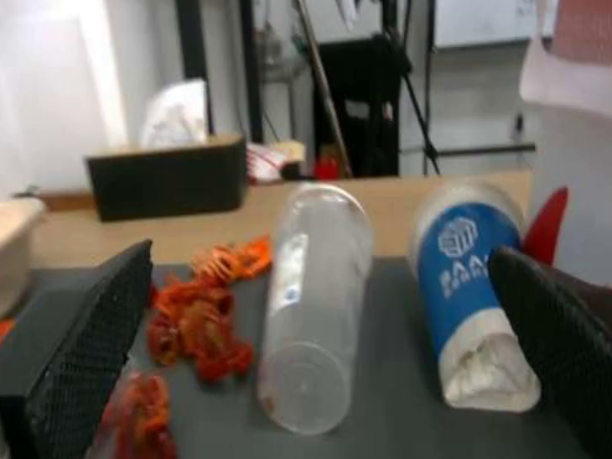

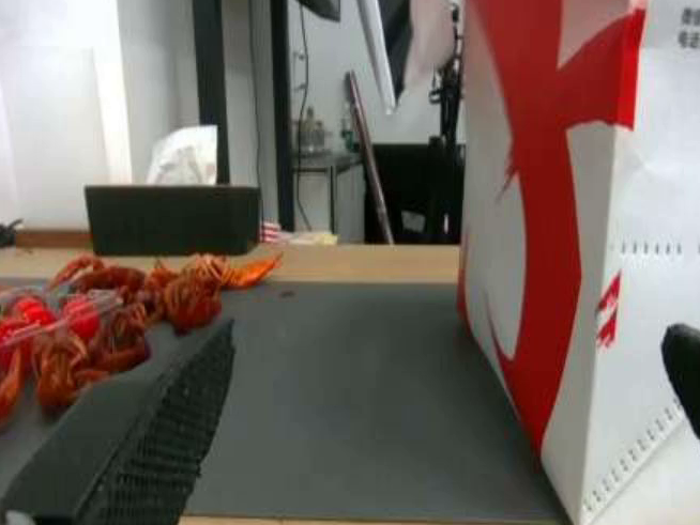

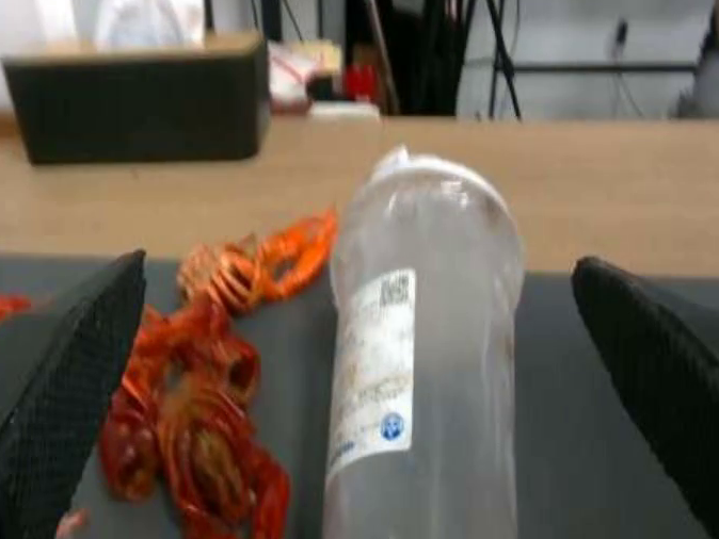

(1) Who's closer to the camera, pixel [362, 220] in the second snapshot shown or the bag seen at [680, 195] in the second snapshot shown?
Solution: the bag seen at [680, 195] in the second snapshot shown
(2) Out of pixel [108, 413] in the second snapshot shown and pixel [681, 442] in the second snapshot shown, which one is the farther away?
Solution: pixel [681, 442] in the second snapshot shown
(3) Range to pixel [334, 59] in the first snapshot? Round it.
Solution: approximately 247 cm
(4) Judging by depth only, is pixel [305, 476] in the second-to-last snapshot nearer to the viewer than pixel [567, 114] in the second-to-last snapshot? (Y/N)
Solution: N
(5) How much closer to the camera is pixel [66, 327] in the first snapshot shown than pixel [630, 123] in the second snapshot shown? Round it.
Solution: 10 cm
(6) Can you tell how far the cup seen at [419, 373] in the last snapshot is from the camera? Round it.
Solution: approximately 17 cm
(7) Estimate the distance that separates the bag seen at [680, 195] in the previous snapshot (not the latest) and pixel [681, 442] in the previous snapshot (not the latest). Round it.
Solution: approximately 8 cm
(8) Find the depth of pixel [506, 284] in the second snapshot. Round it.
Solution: approximately 29 cm
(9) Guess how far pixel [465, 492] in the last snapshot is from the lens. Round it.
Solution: approximately 15 cm
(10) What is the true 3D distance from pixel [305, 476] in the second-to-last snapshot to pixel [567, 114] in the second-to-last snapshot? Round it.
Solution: approximately 18 cm
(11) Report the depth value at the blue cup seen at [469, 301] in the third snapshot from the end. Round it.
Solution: approximately 26 cm
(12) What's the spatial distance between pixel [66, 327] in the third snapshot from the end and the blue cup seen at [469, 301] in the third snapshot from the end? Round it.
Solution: approximately 24 cm
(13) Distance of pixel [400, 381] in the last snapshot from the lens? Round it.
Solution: approximately 17 cm
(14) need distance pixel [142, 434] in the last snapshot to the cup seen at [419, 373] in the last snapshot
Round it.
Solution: approximately 12 cm
